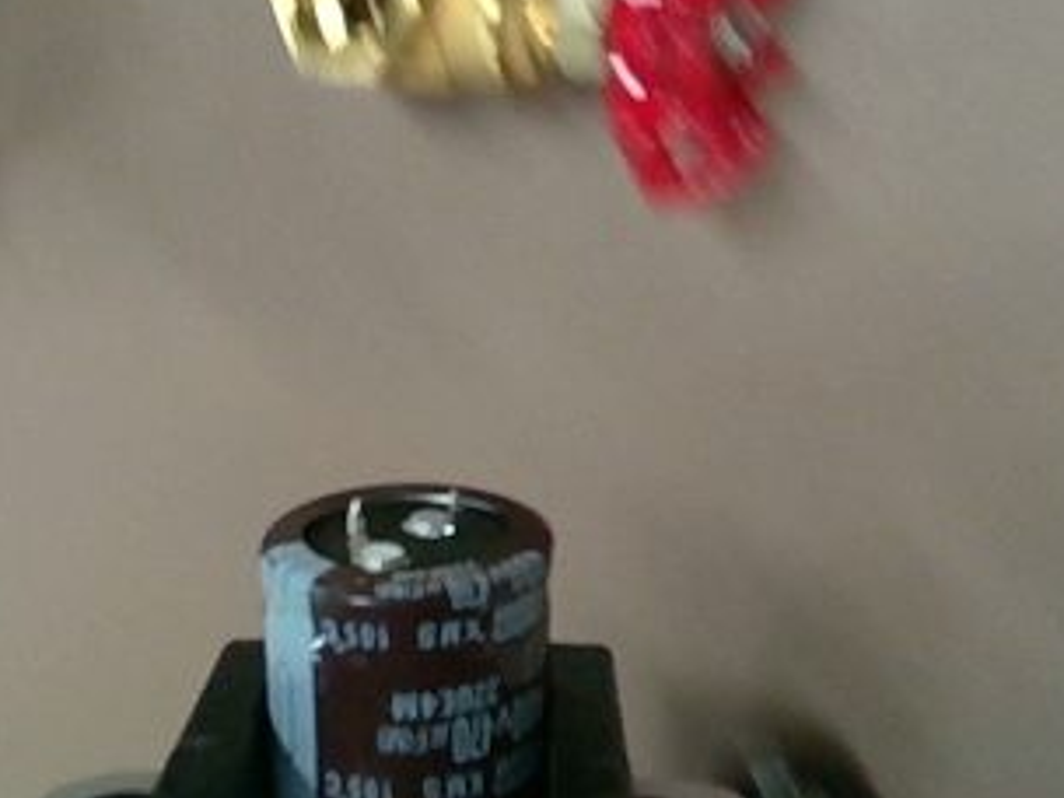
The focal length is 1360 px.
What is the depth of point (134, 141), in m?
0.264
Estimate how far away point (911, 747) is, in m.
0.236
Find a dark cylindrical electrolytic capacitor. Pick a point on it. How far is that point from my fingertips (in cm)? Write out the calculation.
Where the fingertips would meet: pixel (412, 769), depth ≈ 16.4 cm
Dark cylindrical electrolytic capacitor: pixel (404, 736), depth ≈ 12.6 cm
Ahead = object depth − fingertip depth = 12.6 − 16.4 = -3.8 cm
Right of the fingertips ≈ 0.2 cm
Down from the fingertips ≈ -1.8 cm
Distance = √(ahead² + right² + down²) = √((-3.8)² + 0.2² + (-1.8)²) = 4.2 cm
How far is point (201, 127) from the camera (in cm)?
25.9
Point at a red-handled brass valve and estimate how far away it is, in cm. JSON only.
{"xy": [561, 36], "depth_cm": 20.9}
